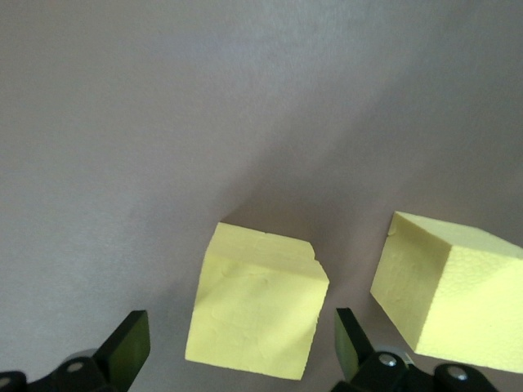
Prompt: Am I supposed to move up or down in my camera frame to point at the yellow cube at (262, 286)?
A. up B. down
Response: A

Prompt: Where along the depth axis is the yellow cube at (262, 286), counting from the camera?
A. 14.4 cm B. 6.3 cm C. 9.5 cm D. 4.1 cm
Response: A

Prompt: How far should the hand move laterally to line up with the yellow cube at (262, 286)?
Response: 1.0 cm right

